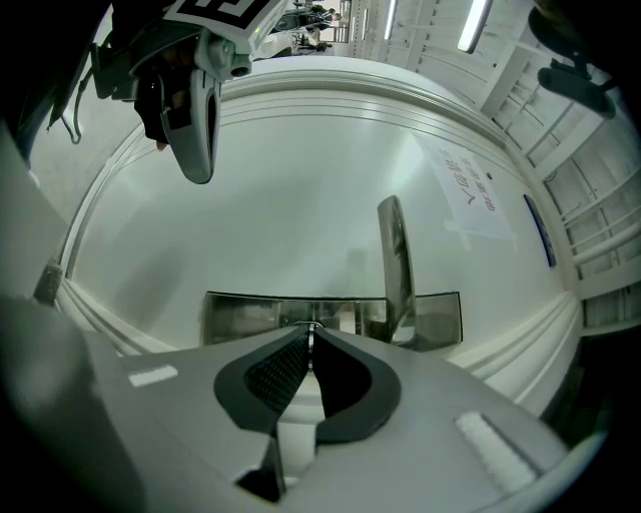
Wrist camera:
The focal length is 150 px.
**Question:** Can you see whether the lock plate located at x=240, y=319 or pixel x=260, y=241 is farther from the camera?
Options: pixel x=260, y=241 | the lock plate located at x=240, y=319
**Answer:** pixel x=260, y=241

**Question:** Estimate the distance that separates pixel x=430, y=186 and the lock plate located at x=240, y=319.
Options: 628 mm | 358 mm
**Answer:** 358 mm

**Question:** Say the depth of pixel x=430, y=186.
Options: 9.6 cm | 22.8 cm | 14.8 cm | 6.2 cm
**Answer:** 22.8 cm

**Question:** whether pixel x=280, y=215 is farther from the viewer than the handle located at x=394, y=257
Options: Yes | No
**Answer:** Yes

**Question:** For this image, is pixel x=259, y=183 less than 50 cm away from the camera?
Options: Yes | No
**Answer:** Yes

